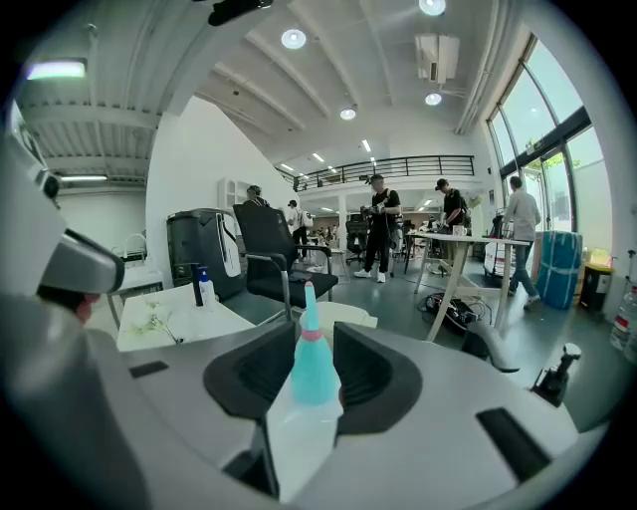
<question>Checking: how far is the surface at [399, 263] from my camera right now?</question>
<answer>3.26m</answer>
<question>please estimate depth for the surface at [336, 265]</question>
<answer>3.15m</answer>
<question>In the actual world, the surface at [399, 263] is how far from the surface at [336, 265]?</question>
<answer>1.51m</answer>
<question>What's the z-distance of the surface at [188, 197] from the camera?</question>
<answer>1.94m</answer>
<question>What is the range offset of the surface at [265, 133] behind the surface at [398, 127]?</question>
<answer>1.32m</answer>
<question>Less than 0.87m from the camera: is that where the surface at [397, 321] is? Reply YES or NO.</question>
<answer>NO</answer>
